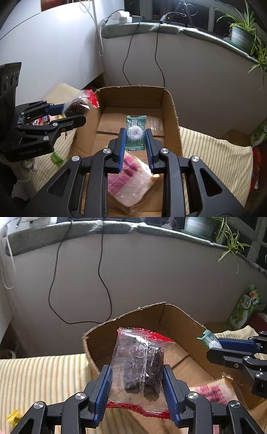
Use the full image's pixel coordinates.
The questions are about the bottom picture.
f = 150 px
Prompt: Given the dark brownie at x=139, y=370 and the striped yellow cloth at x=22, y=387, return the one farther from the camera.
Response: The striped yellow cloth

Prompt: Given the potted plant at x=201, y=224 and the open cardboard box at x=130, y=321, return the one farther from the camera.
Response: The potted plant

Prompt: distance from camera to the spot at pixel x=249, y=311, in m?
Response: Approximately 0.65 m

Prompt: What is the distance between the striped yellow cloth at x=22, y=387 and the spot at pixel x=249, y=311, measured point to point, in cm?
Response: Approximately 101 cm

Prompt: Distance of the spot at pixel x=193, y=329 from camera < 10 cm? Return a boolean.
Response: False

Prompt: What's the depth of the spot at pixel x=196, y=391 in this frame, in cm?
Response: Approximately 16 cm

